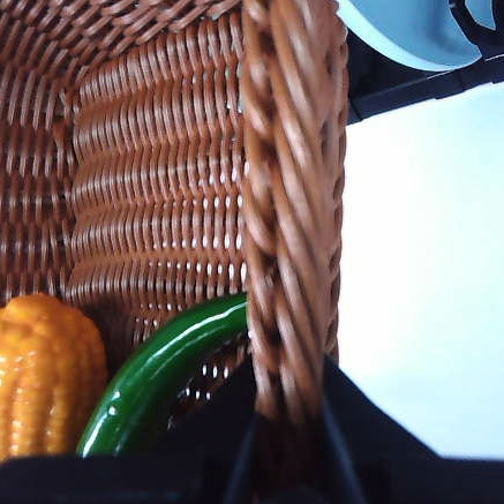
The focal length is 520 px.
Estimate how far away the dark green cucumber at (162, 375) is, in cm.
15.0
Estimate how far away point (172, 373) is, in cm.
15.1
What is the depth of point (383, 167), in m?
0.454
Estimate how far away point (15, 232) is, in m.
0.230
